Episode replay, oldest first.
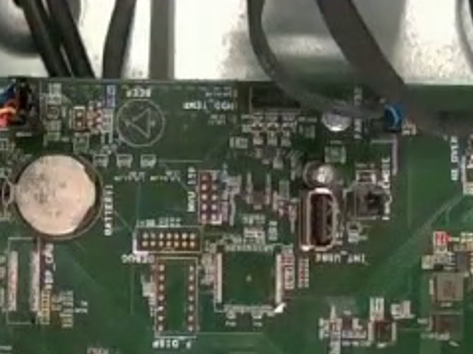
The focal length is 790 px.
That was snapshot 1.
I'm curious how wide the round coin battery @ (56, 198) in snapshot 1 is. 2.1cm
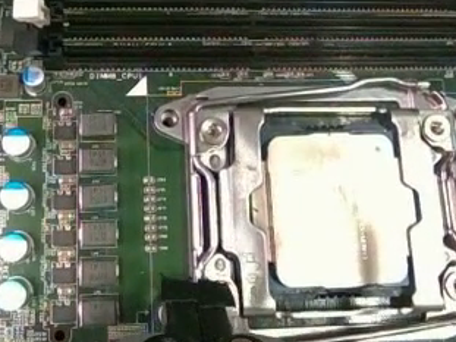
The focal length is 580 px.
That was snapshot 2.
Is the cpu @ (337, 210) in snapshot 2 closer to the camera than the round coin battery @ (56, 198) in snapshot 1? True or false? true
